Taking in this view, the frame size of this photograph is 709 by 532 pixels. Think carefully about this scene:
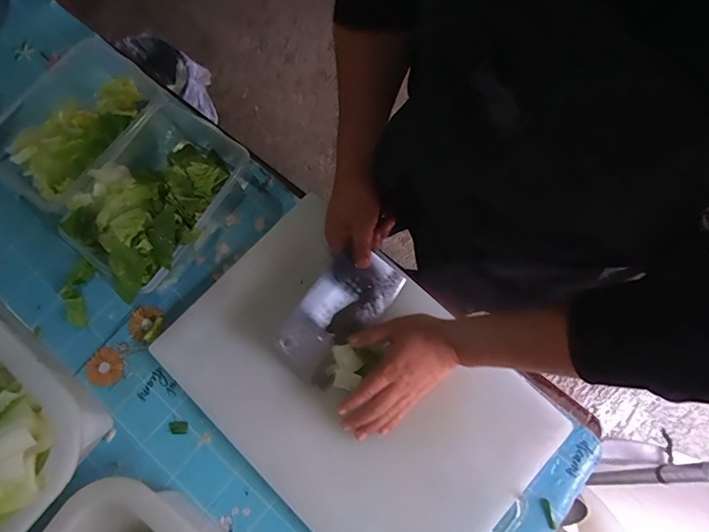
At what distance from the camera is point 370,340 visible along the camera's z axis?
54.8cm

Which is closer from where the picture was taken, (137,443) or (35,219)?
(137,443)

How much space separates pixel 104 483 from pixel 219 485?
0.186 metres

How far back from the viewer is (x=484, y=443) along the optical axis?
2.040 ft

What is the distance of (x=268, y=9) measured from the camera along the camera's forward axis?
1623 mm

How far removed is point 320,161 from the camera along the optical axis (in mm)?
1540

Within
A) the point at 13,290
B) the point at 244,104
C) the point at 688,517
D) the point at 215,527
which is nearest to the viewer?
the point at 215,527

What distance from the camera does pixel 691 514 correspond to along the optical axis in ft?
3.942

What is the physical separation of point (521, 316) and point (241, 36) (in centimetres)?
158.6

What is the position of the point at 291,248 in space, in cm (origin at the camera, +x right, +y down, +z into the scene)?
(-9.4, -2.6, 61.9)

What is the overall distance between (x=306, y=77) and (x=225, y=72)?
308mm

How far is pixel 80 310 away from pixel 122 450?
0.668ft

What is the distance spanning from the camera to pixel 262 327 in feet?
1.867

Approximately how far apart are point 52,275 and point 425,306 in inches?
21.65

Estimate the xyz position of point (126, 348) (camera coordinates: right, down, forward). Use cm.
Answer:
(-32.8, 11.8, 58.9)

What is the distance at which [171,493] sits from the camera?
21.28 inches

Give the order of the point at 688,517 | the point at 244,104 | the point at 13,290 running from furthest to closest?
the point at 244,104 > the point at 688,517 > the point at 13,290

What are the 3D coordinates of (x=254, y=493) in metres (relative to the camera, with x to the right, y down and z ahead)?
(-0.133, 0.298, 0.555)

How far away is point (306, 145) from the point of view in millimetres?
1553

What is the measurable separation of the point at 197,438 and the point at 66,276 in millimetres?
308

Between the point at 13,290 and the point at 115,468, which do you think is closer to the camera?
the point at 115,468

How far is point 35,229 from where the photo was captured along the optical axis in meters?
0.630

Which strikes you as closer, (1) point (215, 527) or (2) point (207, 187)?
(1) point (215, 527)
